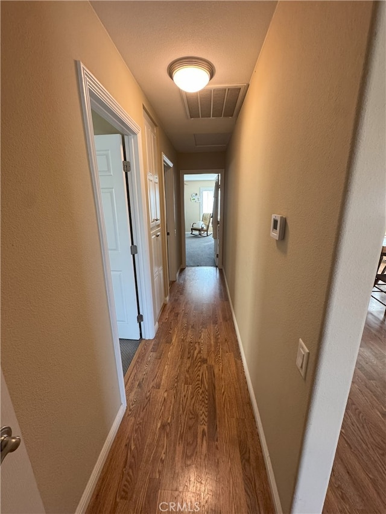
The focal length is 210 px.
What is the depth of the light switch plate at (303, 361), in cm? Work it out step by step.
Edges: (300, 338), (304, 378)
True size ≈ 14.9 cm
Apparent size = √((304 - 300)² + (378 - 338)²) = 40 px
Depth = focal length × true size / apparent size = 210 × 14.9 / 40 = 78.2 cm
